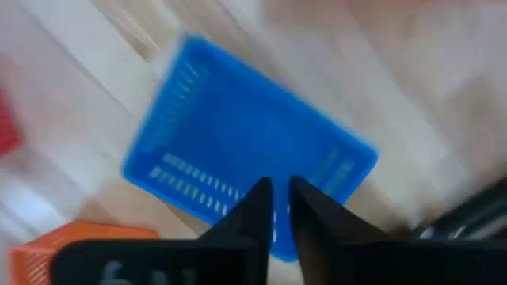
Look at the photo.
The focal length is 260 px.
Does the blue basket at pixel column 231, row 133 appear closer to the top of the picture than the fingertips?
Yes.
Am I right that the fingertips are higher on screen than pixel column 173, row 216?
Yes.
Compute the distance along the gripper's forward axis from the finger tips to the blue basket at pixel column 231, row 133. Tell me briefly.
16.9 cm more.
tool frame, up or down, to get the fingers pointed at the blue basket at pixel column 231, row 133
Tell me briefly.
Go down.
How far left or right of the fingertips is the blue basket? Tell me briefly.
Something like 3.9 cm left.
